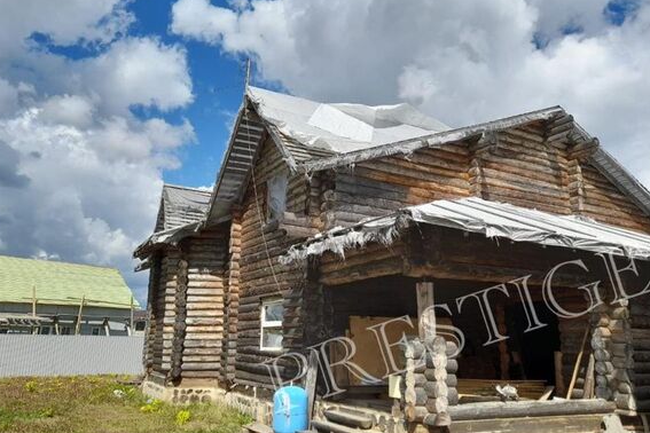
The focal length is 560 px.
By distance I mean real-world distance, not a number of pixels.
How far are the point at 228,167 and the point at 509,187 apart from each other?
6.89 metres

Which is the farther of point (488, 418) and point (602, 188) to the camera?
point (602, 188)

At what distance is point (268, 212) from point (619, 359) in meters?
8.14

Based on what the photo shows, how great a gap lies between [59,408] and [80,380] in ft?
30.2

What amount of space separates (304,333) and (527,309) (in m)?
5.40

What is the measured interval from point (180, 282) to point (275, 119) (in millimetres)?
6638

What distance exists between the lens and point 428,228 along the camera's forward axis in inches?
317

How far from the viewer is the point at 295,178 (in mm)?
12429

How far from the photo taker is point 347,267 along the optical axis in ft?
32.4

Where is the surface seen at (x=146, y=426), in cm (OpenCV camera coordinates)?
(-393, 462, 1249)

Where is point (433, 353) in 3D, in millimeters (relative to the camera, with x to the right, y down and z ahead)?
(1497, 1882, 7766)

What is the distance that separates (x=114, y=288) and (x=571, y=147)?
117 feet

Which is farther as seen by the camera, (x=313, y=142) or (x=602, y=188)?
(x=602, y=188)

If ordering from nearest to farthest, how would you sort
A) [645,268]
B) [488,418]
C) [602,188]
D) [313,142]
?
[488,418] < [645,268] < [313,142] < [602,188]

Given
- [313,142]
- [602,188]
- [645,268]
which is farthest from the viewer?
[602,188]

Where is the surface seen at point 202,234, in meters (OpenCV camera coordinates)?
(-3.58, 0.52, 16.51)

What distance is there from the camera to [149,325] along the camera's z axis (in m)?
19.1

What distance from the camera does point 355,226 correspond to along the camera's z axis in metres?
8.26

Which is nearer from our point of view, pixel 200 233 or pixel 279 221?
pixel 279 221

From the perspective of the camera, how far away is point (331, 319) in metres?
11.1

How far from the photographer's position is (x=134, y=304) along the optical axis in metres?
41.0

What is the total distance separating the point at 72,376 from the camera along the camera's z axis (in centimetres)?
2670

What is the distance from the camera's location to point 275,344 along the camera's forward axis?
12945 millimetres
